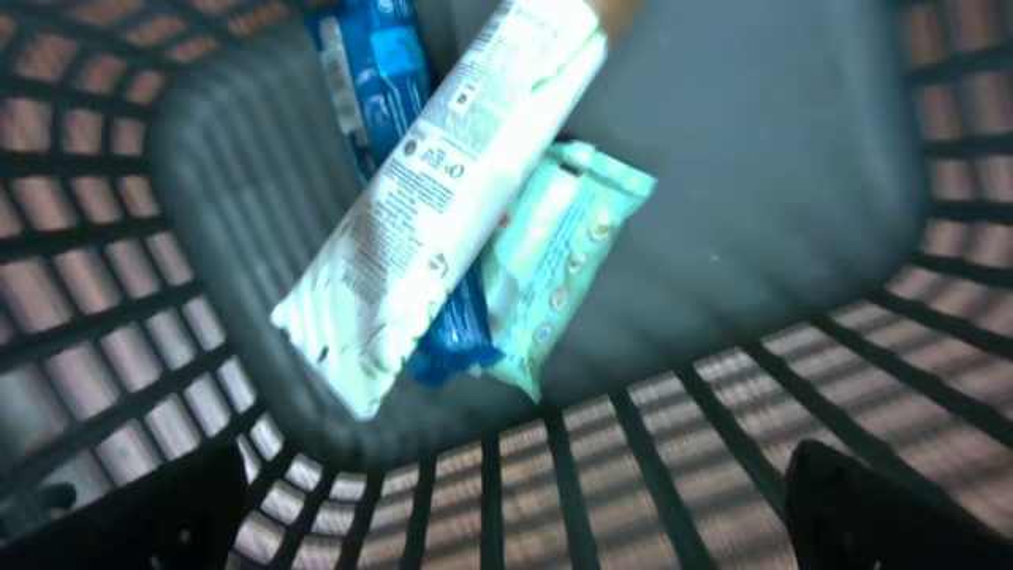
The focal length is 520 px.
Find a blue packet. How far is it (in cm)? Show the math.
Pixel: (364, 32)
Endpoints: (332, 99), (428, 66)
Size in the image = sqrt((428 - 332)**2 + (99 - 66)**2) = 102 px
Actual size ~ 4.6 cm
Depth = focal length * actual size / size in the image = 520 * 4.6 / 102 = 23.5 cm
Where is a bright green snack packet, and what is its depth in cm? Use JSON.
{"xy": [586, 192], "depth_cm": 24.5}
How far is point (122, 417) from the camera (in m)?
0.197
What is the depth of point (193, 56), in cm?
23.6
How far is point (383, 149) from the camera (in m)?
0.231
